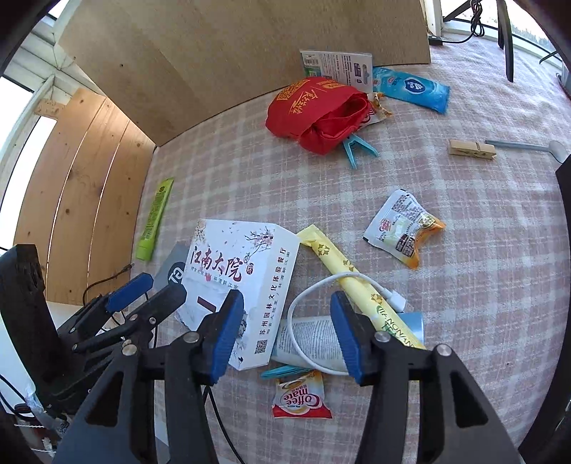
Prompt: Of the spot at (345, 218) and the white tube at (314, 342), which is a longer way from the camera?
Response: spot at (345, 218)

